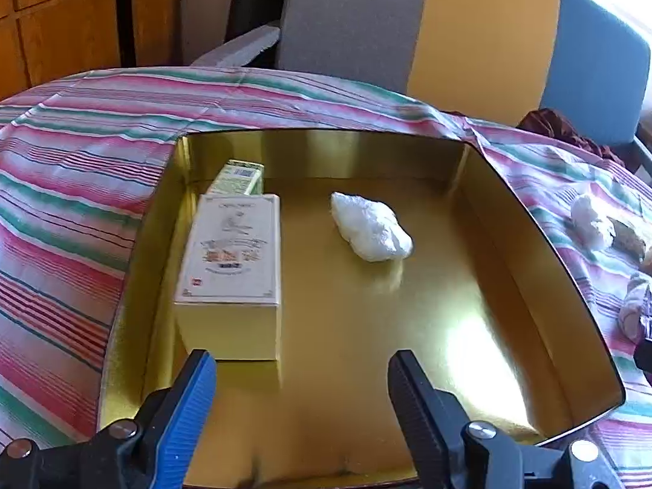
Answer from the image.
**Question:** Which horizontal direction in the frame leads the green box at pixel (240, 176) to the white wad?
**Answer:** Right

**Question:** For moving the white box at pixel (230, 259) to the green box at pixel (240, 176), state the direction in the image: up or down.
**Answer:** Up

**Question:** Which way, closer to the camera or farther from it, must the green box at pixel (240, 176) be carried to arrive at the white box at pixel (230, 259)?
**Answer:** Closer

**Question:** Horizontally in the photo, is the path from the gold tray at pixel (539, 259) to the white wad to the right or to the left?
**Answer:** Left

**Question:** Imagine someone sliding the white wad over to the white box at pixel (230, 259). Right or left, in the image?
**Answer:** Left

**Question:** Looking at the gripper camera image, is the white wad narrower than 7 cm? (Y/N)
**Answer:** Y

